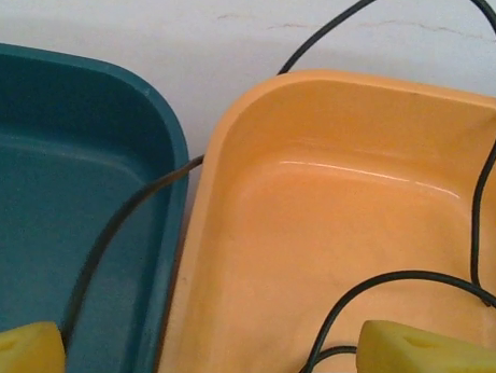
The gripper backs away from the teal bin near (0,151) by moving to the right.
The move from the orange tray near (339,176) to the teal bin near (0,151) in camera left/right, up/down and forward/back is 18.1cm to the left, 1.3cm up and 0.5cm forward.
